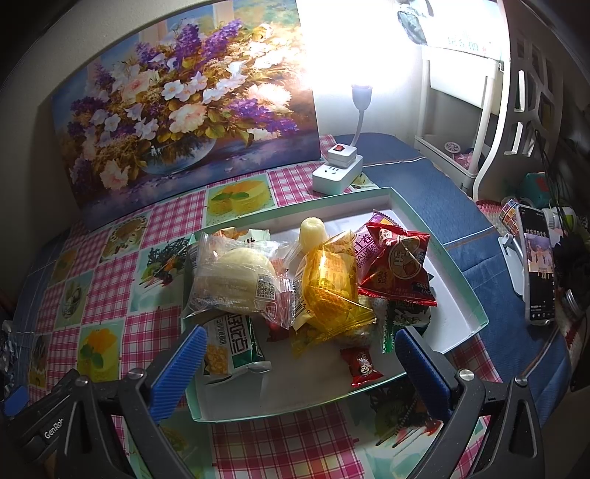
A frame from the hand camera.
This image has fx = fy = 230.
The camera sees the spot at 128,125 at a depth of 294 millimetres.
The depth at the spot at 359,366 is 173 millimetres.
As for the spot at 418,116 and the spot at 197,157, the farther away is the spot at 418,116.
Of the spot at 198,381 and the spot at 146,165, the one sitting further away is the spot at 146,165.
